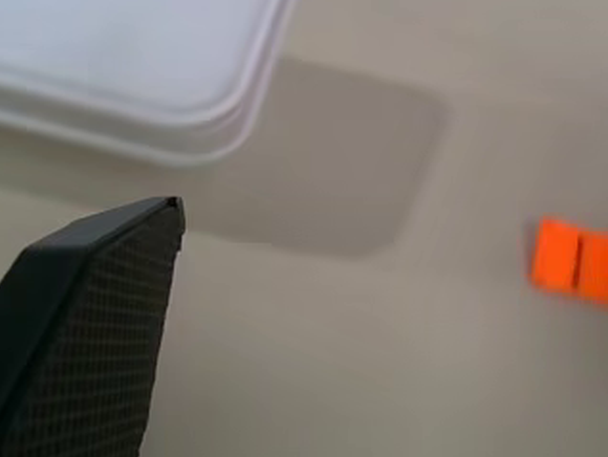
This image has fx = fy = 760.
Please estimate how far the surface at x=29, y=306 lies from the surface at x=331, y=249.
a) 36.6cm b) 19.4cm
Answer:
b
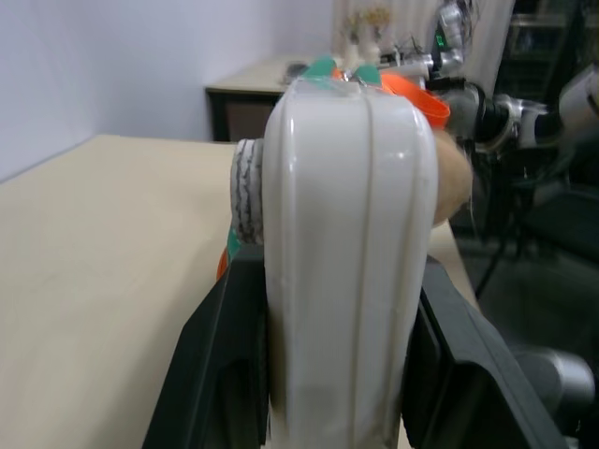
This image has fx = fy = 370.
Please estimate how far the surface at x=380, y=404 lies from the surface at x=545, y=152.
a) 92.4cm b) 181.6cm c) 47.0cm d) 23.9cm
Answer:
c
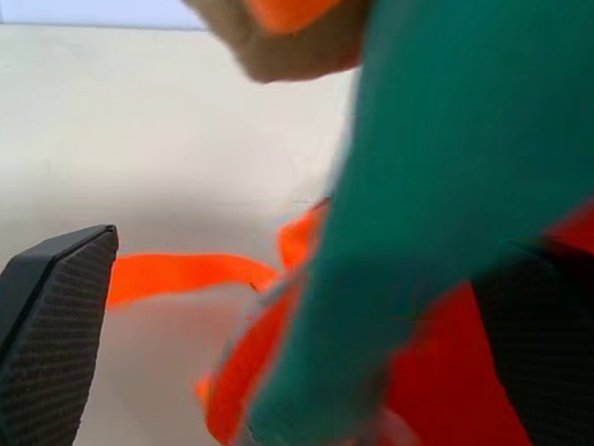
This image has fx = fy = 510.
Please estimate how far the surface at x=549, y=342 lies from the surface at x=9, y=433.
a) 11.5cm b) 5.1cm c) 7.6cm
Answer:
c
